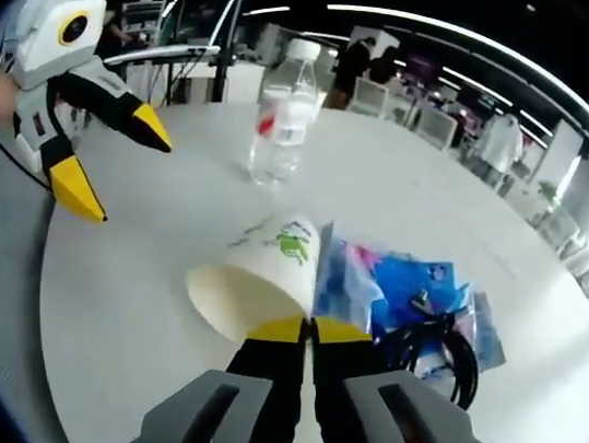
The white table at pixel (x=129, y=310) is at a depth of 0.130 m.
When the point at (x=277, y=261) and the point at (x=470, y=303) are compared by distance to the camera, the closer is the point at (x=277, y=261).
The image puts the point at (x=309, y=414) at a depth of 0.110 m.
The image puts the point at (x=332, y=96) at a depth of 3.026 m.
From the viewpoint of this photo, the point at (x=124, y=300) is 0.133 m away.
